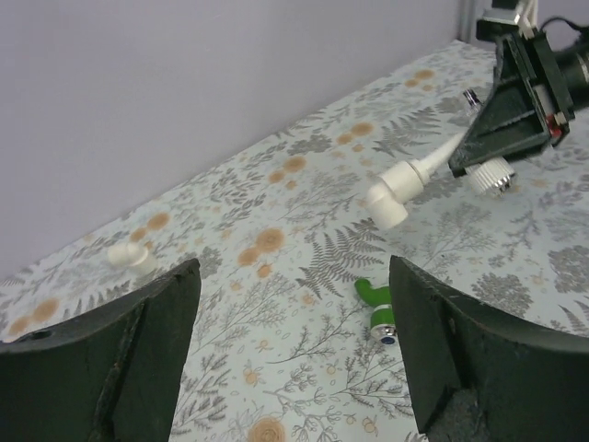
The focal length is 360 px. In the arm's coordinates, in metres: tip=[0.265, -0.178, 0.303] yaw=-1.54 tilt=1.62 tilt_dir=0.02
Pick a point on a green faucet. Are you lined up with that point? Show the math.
Green faucet: pixel (376, 308)
Where the gripper would land if it went straight down: (360, 438)
Error right in the picture: about 0.036 m
Error up in the picture: about 0.121 m
Picture right, in the arm's axes = (cos(yaw), sin(yaw)) = (cos(-1.54), sin(-1.54)) = (0.031, -1.000)
Picture up, in the arm's axes = (-sin(yaw), cos(yaw)) = (1.000, 0.031)
Move = error right * picture right + error up * picture up = 0.036 * (0.031, -1.000) + 0.121 * (1.000, 0.031) = (0.122, -0.032) m
New position = tip + move = (0.265, -0.178) + (0.122, -0.032) = (0.387, -0.210) m
Length of the move = sqrt(0.122^2 + (-0.032)^2) = 0.126 m
Lined up (within 0.02 m)? 0.126 >= 0.02, so no
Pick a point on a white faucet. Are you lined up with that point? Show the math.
White faucet: pixel (405, 180)
Where the gripper would land if it went straight down: (360, 438)
Error right in the picture: about 0.078 m
Error up in the picture: about 0.172 m
Picture right, in the arm's axes = (cos(yaw), sin(yaw)) = (cos(-1.54), sin(-1.54)) = (0.031, -1.000)
Picture up, in the arm's axes = (-sin(yaw), cos(yaw)) = (1.000, 0.031)
Move = error right * picture right + error up * picture up = 0.078 * (0.031, -1.000) + 0.172 * (1.000, 0.031) = (0.174, -0.073) m
New position = tip + move = (0.265, -0.178) + (0.174, -0.073) = (0.439, -0.251) m
Length of the move = sqrt(0.174^2 + (-0.073)^2) = 0.189 m
Lined up (within 0.02 m)? 0.189 >= 0.02, so no
